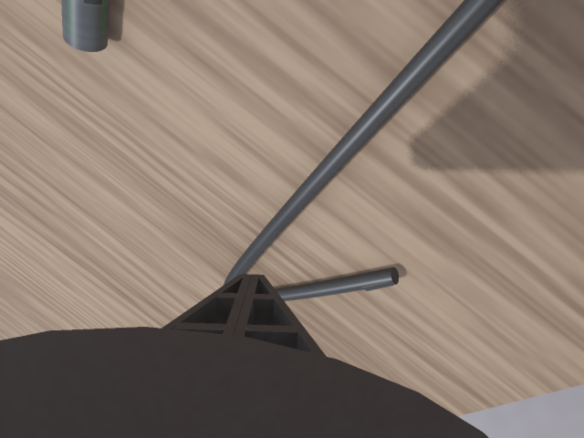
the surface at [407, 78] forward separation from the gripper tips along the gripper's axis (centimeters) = 2.4
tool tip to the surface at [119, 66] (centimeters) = 10.8
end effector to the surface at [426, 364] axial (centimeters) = 5.3
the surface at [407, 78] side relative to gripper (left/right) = right
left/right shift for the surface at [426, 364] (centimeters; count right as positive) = +6.8
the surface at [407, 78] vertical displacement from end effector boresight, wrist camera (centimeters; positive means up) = +4.8
